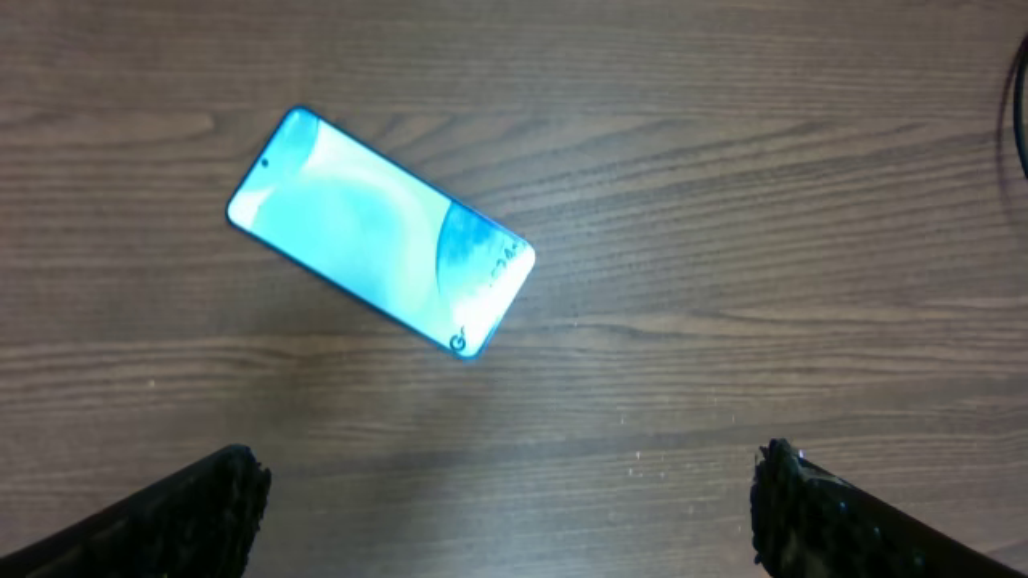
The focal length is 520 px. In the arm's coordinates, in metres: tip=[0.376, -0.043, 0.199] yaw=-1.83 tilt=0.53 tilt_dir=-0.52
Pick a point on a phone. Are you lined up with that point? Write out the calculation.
Phone: pixel (338, 207)
Spot straight below the gripper: (459, 368)
Error right in the image ≈ -0.068 m
Error up in the image ≈ 0.088 m
Image right, in the arm's axes = (cos(yaw), sin(yaw)) = (cos(-1.83), sin(-1.83)) = (-0.256, -0.967)
Image up, in the arm's axes = (-sin(yaw), cos(yaw)) = (0.967, -0.256)
Move = error right × image right + error up × image up = -0.068 × (-0.256, -0.967) + 0.088 × (0.967, -0.256) = (0.103, 0.043) m
New position = tip + move = (0.376, -0.043) + (0.103, 0.043) = (0.479, 0.000) m
Length of the move = √(0.103² + 0.043²) = 0.112 m
Lined up (within 0.02 m)? 0.112 ≥ 0.02, so no
